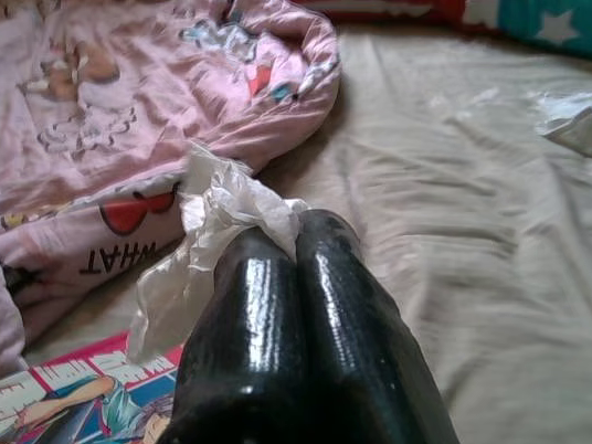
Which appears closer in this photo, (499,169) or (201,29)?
(499,169)

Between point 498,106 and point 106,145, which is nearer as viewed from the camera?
point 106,145

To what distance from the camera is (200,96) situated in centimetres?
68.3

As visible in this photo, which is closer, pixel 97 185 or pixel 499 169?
pixel 97 185

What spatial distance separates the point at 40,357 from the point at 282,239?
1.129 ft

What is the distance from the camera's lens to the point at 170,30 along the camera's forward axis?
0.901 m

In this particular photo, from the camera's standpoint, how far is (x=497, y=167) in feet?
1.798

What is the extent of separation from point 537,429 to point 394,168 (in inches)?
12.73

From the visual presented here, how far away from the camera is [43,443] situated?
0.912ft

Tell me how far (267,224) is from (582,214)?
1.619 feet

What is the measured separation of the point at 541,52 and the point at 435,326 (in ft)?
2.166

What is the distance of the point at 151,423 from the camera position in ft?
0.947

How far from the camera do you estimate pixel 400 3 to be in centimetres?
91.8

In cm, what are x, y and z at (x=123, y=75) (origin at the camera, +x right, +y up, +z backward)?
(-30.0, 25.3, -76.3)

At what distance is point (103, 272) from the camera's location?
390 mm

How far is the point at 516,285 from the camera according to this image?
1.314 ft

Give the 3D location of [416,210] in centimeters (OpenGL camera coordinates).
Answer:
(12.9, 1.2, -48.5)
